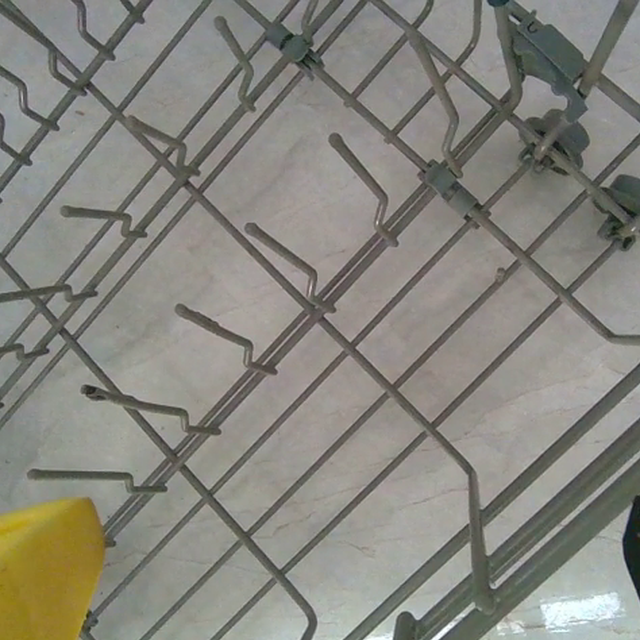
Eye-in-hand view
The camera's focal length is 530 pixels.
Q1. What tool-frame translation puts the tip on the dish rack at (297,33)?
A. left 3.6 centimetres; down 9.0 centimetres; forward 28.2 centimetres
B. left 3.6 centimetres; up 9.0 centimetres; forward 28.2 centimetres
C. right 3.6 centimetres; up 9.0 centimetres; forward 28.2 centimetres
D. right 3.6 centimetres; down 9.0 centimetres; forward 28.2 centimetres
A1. B

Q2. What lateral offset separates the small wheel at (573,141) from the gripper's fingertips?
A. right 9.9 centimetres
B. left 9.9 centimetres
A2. A

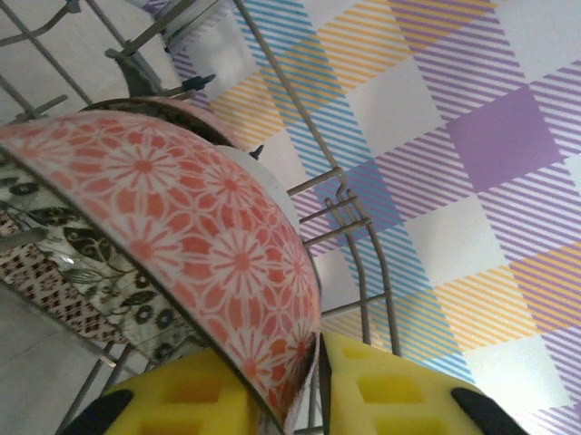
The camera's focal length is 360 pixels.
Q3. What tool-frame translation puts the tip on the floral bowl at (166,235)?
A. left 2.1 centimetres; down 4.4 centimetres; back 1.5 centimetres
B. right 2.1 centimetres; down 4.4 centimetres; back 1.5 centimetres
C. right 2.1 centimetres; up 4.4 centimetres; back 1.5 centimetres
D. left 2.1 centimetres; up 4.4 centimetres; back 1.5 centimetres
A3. D

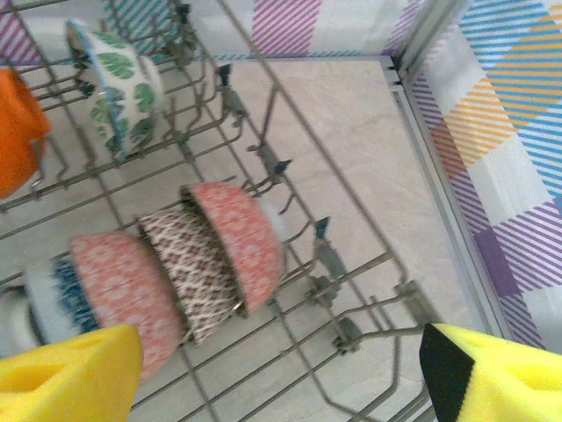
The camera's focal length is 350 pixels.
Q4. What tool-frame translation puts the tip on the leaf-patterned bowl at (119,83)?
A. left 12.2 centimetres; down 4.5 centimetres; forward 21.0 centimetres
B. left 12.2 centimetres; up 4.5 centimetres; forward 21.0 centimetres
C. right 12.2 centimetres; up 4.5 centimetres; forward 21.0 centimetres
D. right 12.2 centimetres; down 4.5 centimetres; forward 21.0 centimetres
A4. B

